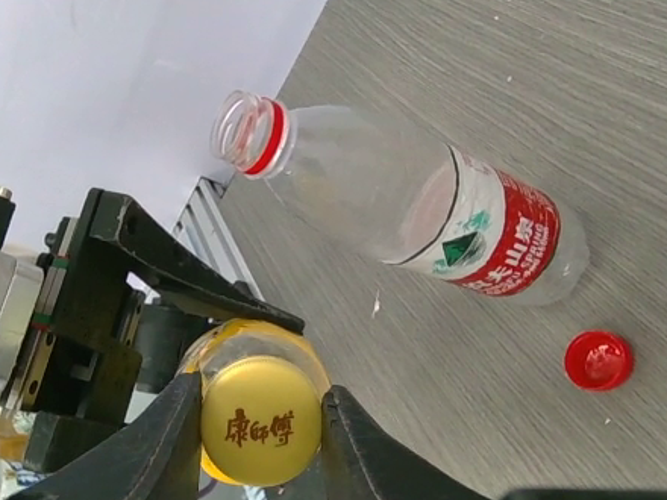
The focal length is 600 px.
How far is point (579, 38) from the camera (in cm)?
36.5
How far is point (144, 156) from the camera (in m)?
0.74
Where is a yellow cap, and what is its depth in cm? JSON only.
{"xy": [259, 409], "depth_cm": 13.6}
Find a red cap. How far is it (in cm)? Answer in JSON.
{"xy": [599, 358], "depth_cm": 31.5}
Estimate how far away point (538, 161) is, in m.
0.37
